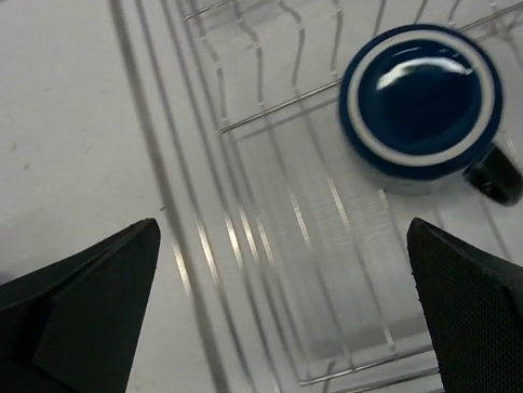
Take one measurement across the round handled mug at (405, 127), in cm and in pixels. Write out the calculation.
Actual size ≈ 7.6 cm
Edges: (349, 142), (502, 104)
Size in pixels = sqrt((502 - 349)^2 + (142 - 104)^2) = 158 px
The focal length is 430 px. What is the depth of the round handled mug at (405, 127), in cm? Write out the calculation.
Distance = focal length * actual size / size in pixels = 430 * 7.6 / 158 = 20.7 cm
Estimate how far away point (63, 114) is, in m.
0.407
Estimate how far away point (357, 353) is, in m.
0.307
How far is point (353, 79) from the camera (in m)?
0.221
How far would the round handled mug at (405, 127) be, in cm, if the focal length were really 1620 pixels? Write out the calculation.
Distance = focal length * actual size / size in pixels = 1620 * 7.6 / 158 = 77.9 cm
